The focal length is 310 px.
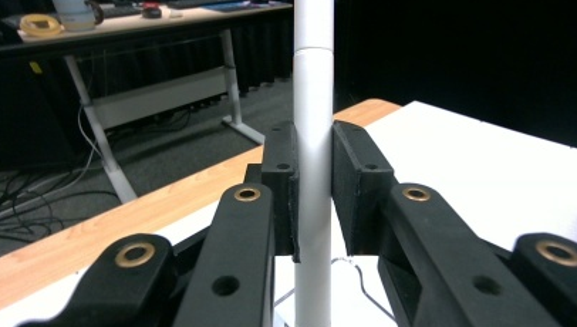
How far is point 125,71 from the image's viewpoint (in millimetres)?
1765

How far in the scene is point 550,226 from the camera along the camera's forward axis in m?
0.320

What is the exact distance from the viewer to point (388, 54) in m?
1.145

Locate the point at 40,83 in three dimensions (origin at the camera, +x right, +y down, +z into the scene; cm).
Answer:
(-109.0, -35.3, 135.4)

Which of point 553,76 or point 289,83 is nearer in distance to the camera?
point 553,76

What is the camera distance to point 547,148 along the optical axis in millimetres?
444

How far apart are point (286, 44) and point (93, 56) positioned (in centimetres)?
145.1

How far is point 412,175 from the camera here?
405 millimetres

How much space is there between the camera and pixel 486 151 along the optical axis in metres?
0.447

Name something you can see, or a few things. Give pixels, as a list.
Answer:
- slim white plastic tube (313, 134)

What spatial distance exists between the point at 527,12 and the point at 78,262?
3.251ft

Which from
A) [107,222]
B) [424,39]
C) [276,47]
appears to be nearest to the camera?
[107,222]

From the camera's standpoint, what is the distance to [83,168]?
1.694 m

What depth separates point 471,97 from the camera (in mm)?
907

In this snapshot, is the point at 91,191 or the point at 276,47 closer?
the point at 91,191

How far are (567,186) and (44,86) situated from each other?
1.780 m

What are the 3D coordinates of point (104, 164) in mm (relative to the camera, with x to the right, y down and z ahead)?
(-929, 3, 1559)

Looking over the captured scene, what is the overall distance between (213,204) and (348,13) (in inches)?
45.67
